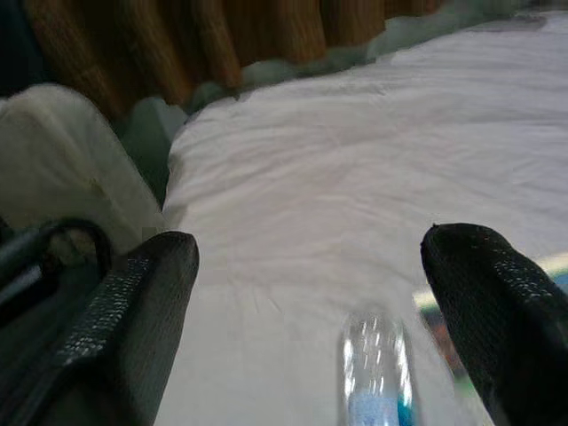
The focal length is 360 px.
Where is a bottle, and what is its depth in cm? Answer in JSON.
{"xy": [377, 385], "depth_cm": 33.8}
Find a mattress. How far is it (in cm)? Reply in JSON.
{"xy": [311, 184], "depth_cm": 59.8}
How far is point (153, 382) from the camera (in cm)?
6.9
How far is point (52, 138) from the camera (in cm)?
45.7
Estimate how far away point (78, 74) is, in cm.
76.3
